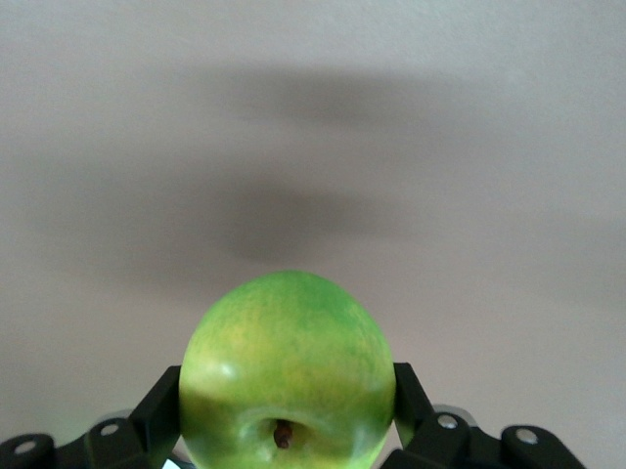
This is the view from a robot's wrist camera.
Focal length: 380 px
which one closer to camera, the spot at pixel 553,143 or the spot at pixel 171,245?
The spot at pixel 553,143.
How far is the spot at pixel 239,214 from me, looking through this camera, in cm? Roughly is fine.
Around 36 centimeters.
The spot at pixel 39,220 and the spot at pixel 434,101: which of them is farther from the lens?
The spot at pixel 39,220.
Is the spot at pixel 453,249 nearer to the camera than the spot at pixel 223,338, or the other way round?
The spot at pixel 223,338.
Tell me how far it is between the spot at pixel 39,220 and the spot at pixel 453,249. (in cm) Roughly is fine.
Around 43 centimeters.
